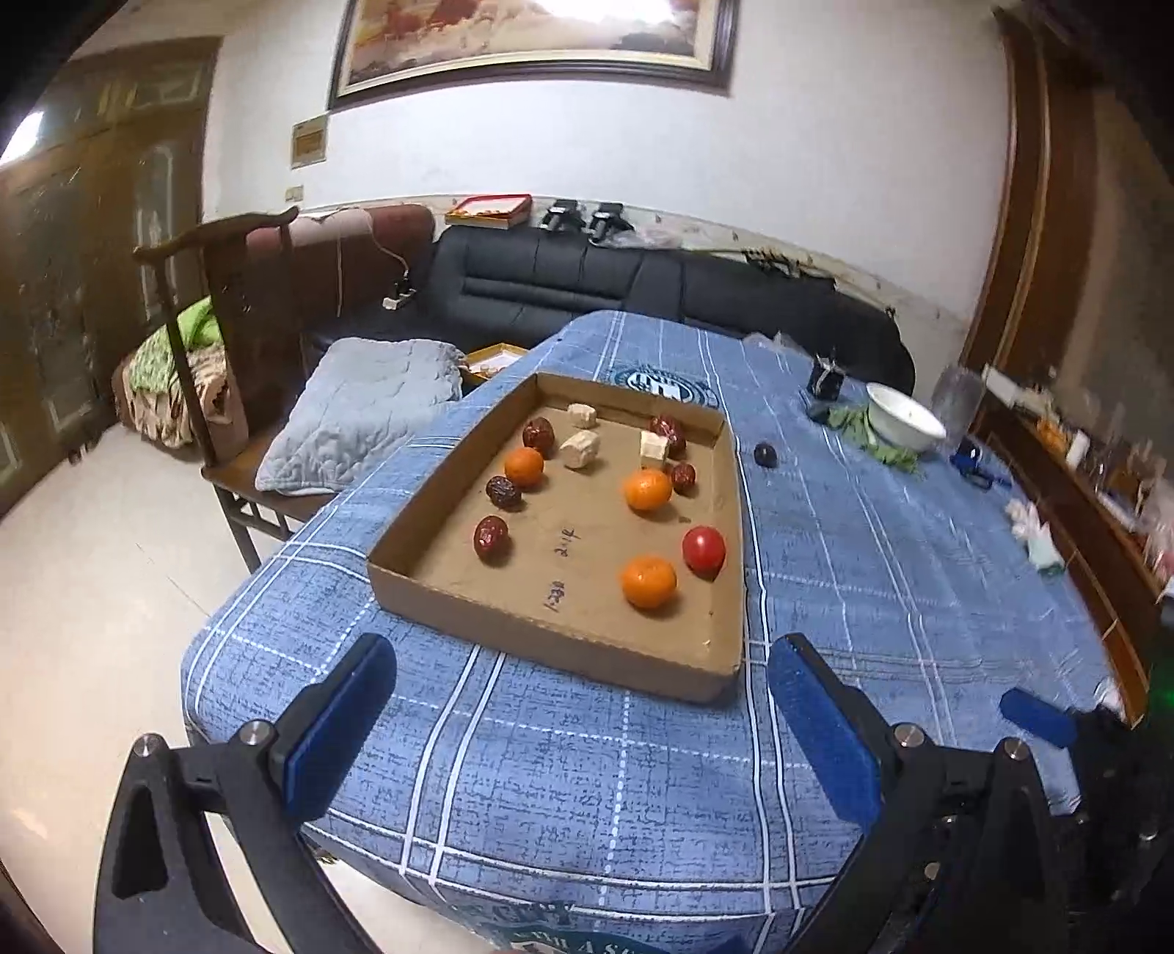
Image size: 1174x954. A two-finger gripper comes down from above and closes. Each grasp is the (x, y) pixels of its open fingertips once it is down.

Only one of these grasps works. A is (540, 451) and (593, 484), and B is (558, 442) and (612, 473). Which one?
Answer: B

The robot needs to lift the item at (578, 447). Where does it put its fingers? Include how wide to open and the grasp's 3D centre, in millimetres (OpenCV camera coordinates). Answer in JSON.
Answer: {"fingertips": [[558, 470], [603, 453]], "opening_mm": 51, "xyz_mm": [2, -37, 370]}

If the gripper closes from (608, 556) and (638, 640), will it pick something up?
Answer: No

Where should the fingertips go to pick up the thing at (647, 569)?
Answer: [[605, 561], [679, 630]]

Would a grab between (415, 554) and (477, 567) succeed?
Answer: No

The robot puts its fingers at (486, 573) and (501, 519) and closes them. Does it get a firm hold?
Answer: Yes

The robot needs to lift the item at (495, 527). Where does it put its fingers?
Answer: [[459, 538], [520, 550]]

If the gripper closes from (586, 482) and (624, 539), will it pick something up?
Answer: No

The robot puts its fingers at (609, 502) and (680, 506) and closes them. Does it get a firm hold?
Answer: Yes

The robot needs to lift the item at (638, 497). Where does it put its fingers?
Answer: [[613, 506], [676, 500]]

